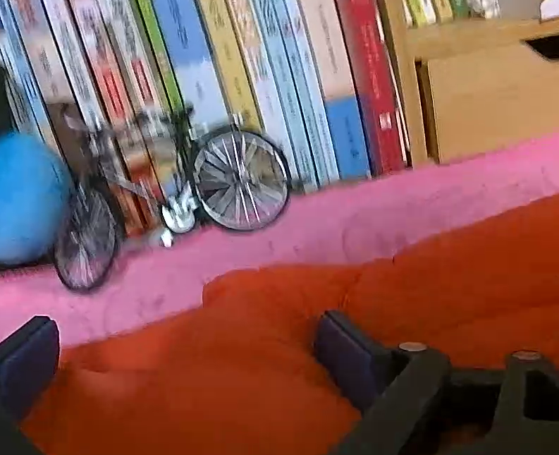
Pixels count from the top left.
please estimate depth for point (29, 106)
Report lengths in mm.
302 millimeters
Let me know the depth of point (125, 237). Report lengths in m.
0.322 meters
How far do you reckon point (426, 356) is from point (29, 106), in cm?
29.2 centimeters
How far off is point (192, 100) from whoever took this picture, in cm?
33.7 centimeters
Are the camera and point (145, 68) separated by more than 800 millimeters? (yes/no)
no
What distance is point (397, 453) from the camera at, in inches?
2.8 inches
